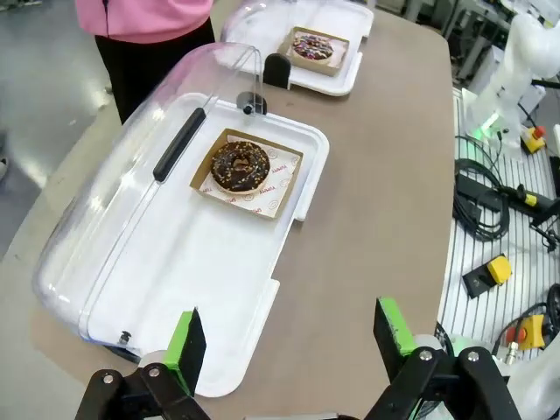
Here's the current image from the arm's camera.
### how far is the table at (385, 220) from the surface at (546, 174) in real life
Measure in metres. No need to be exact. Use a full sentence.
Measured point to point, the surface at (546, 174) and the table at (385, 220) are 0.81 metres apart.

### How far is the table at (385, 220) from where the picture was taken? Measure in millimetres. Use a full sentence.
In this image, the depth of the table at (385, 220) is roughly 505 millimetres.

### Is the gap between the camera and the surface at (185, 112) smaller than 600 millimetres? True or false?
True

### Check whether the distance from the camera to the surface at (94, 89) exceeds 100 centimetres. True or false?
True

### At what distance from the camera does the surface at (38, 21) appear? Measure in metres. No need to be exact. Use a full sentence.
The range from the camera to the surface at (38, 21) is 2.36 metres.

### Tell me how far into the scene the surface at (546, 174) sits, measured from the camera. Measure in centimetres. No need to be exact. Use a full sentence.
The distance from the camera to the surface at (546, 174) is 80 centimetres.

